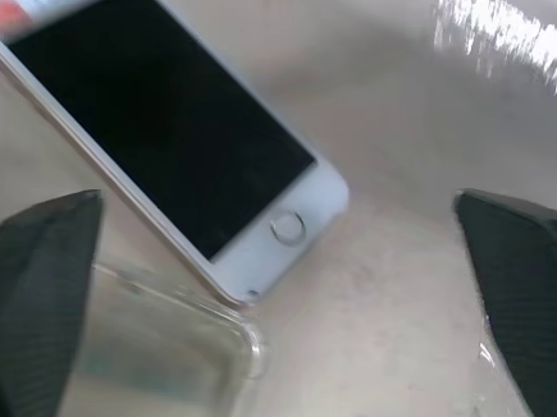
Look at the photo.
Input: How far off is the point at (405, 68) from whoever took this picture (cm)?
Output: Estimated at 19.3 centimeters.
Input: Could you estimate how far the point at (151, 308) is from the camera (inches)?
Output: I'd estimate 4.8 inches.
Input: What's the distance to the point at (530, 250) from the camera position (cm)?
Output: It's about 7.9 centimeters away.
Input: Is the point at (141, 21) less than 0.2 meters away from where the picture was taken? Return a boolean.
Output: True
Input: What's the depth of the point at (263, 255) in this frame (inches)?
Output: 5.4 inches from the camera.
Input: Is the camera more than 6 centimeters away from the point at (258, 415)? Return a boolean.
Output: True
